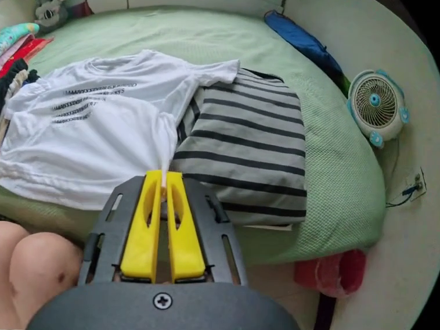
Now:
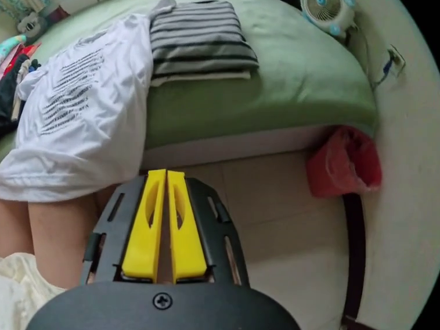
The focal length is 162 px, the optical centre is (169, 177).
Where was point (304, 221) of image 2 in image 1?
[280, 304]
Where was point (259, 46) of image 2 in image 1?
[309, 172]
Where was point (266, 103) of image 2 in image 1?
[292, 255]
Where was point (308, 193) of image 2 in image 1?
[291, 279]
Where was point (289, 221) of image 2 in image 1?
hidden
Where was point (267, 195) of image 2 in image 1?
[253, 279]
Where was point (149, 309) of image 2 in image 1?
on the gripper
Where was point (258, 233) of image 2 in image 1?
hidden
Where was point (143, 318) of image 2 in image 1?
on the gripper
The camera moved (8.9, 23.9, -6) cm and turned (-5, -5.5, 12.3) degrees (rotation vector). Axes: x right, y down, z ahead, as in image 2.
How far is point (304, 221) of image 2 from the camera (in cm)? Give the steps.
Same point in image 1: (280, 304)
Lens distortion: too large to triangulate
Depth ≈ 58.6 cm
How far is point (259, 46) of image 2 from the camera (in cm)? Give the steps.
Same point in image 1: (309, 172)
Lens distortion: too large to triangulate
Depth ≈ 30.4 cm
